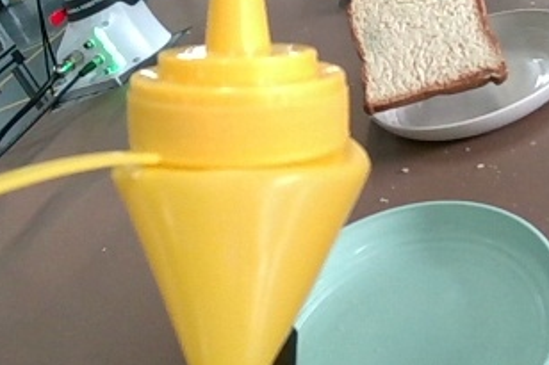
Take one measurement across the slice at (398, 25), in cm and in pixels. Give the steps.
Actual size ≈ 10.6 cm
Edges: (353, 36), (483, 5)
Size in pixels = sqrt((483 - 353)^2 + (36 - 5)^2) = 134 px
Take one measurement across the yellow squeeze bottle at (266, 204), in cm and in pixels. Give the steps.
Actual size ≈ 3.9 cm
Edges: (141, 238), (366, 177)
Size in pixels = sqrt((366 - 141)^2 + (238 - 177)^2) = 233 px
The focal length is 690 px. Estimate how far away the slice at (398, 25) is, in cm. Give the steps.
Distance = focal length * actual size / size in pixels = 690 * 10.6 / 134 = 54.6 cm
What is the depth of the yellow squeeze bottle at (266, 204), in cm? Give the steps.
Distance = focal length * actual size / size in pixels = 690 * 3.9 / 233 = 11.5 cm
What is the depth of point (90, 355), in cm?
52.5
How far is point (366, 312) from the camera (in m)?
0.429
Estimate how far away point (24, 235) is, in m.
0.770
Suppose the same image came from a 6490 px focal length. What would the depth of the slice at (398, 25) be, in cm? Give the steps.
Distance = focal length * actual size / size in pixels = 6490 * 10.6 / 134 = 513.4 cm
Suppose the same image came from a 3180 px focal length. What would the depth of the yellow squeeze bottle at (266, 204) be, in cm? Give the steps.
Distance = focal length * actual size / size in pixels = 3180 * 3.9 / 233 = 53.2 cm
